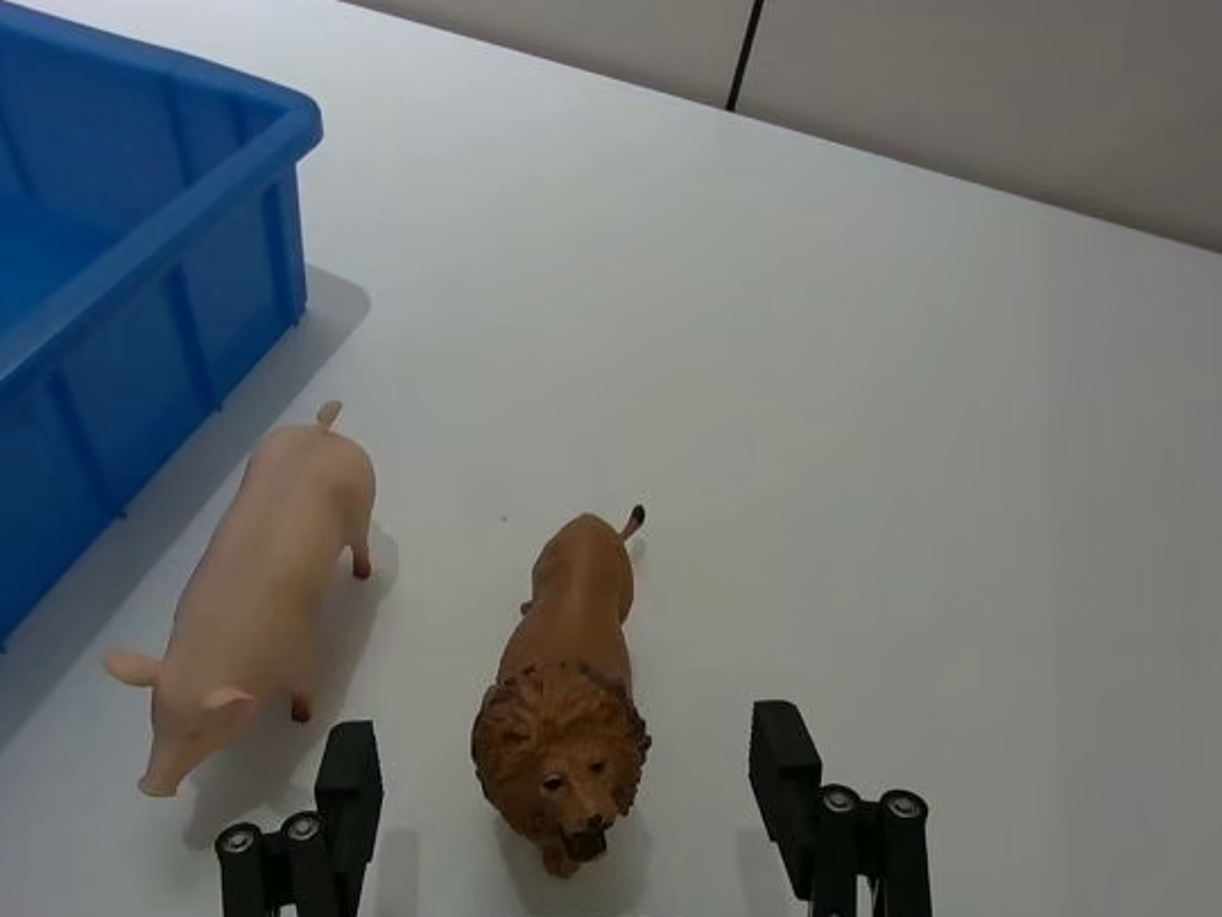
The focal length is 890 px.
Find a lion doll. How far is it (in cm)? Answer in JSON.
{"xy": [566, 669], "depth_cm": 16.8}
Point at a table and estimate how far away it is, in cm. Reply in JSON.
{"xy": [951, 420], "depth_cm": 31.4}
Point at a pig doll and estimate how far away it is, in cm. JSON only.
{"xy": [261, 589], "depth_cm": 18.6}
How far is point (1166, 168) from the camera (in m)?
0.40
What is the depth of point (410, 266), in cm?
33.9
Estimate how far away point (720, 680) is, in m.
0.24
